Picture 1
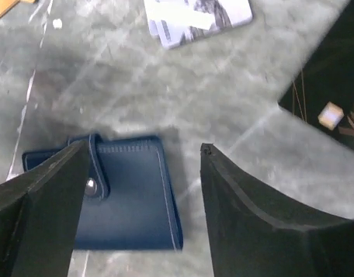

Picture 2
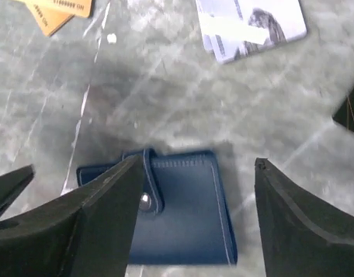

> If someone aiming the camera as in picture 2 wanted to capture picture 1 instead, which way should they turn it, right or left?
right
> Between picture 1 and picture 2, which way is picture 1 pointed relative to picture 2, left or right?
right
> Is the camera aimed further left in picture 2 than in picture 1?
yes
